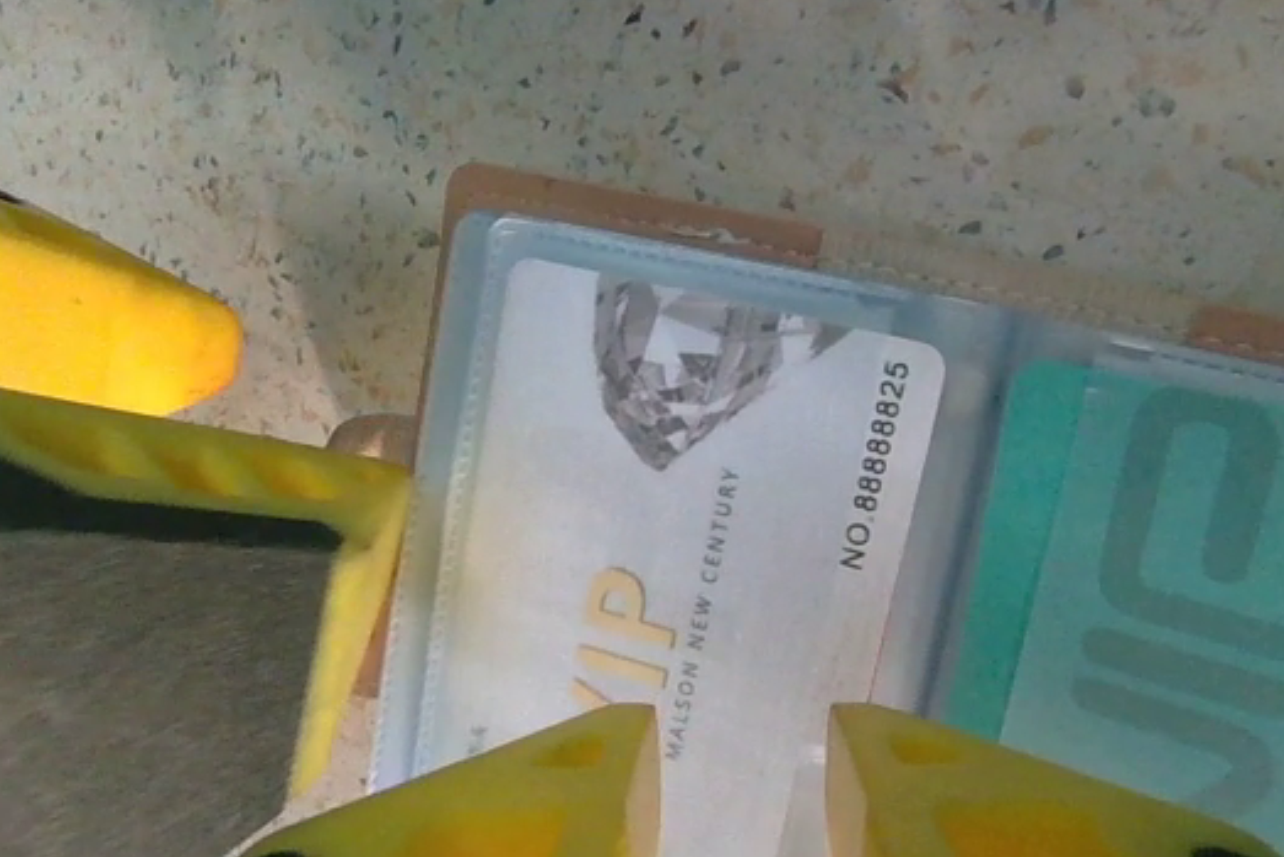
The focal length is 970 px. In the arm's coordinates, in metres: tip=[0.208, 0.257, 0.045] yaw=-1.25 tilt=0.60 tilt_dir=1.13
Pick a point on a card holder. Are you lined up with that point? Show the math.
Card holder: pixel (970, 325)
Spot straight below the gripper: (815, 688)
Offset right in the image ≈ 0.017 m
Offset up in the image ≈ 0.041 m
Image right, in the arm's axes = (cos(yaw), sin(yaw)) = (cos(-1.25), sin(-1.25)) = (0.315, -0.949)
Image up, in the arm's axes = (-sin(yaw), cos(yaw)) = (0.949, 0.315)
Move = offset right × image right + offset up × image up = 0.017 × (0.315, -0.949) + 0.041 × (0.949, 0.315) = (0.044, -0.003) m
Goal = tip + move = (0.208, 0.257) + (0.044, -0.003) = (0.252, 0.254) m
Length of the move = √(0.044² + (-0.003)²) = 0.044 m
Lined up (within 0.02 m)? 0.044 ≥ 0.02, so no
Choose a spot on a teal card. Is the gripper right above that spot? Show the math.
Teal card: pixel (1216, 607)
Spot straight below the gripper: (815, 688)
Offset right in the image ≈ 0.041 m
Offset up in the image ≈ 0.013 m
Image right, in the arm's axes = (cos(yaw), sin(yaw)) = (cos(-1.25), sin(-1.25)) = (0.315, -0.949)
Image up, in the arm's axes = (-sin(yaw), cos(yaw)) = (0.949, 0.315)
Move = offset right × image right + offset up × image up = 0.041 × (0.315, -0.949) + 0.013 × (0.949, 0.315) = (0.025, -0.035) m
Goal = tip + move = (0.208, 0.257) + (0.025, -0.035) = (0.233, 0.222) m
Length of the move = √(0.025² + (-0.035)²) = 0.043 m
Lined up (within 0.02 m)? 0.043 ≥ 0.02, so no
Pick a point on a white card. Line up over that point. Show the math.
White card: pixel (676, 534)
Spot straight below the gripper: (815, 688)
Offset right in the image ≈ -0.016 m
Offset up in the image ≈ 0.017 m
Image right, in the arm's axes = (cos(yaw), sin(yaw)) = (cos(-1.25), sin(-1.25)) = (0.315, -0.949)
Image up, in the arm's axes = (-sin(yaw), cos(yaw)) = (0.949, 0.315)
Move = offset right × image right + offset up × image up = -0.016 × (0.315, -0.949) + 0.017 × (0.949, 0.315) = (0.011, 0.021) m
Goal = tip + move = (0.208, 0.257) + (0.011, 0.021) = (0.219, 0.278) m
Length of the move = √(0.011² + 0.021²) = 0.024 m
Lined up to begin with (within 0.02 m)? 0.024 ≥ 0.02, so no
